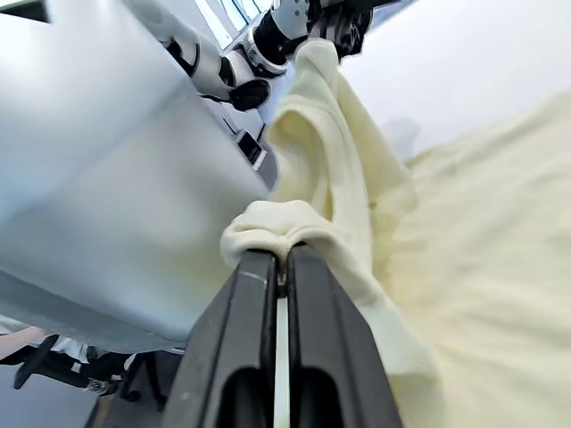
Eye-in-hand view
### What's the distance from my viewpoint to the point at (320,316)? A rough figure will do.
6 cm.

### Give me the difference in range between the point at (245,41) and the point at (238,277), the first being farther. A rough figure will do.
The gap is 27 cm.

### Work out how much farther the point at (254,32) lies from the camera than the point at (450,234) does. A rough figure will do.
12 cm farther.

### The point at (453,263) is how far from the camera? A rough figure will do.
Roughly 20 cm from the viewpoint.

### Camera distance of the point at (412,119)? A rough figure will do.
35 cm from the camera.

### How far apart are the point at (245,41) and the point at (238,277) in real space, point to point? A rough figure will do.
I'd say 37 cm.

